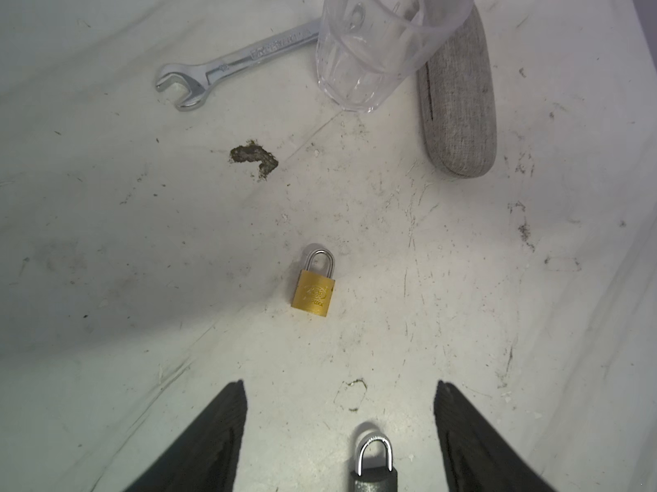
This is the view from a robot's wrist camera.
> What's the distance from my viewpoint to the grey case @ (x=453, y=79)?
A: 21.8 cm
B: 36.2 cm
A: 21.8 cm
> I'm curious how wide the brass padlock @ (x=316, y=285) is. Use cm.
2.4 cm
> What's the distance to the brass padlock @ (x=316, y=285) from the camera position?
A: 18.5 cm
B: 8.5 cm
C: 40.3 cm
A: 18.5 cm
> The grey case @ (x=453, y=79) to the wrench @ (x=198, y=77), how far?
A: 38.2 cm
B: 18.7 cm
B: 18.7 cm
> What depth would a depth sensor at the camera report for the wrench @ (x=198, y=77)?
A: 11.4 cm
B: 18.7 cm
C: 50.1 cm
D: 30.6 cm
B: 18.7 cm
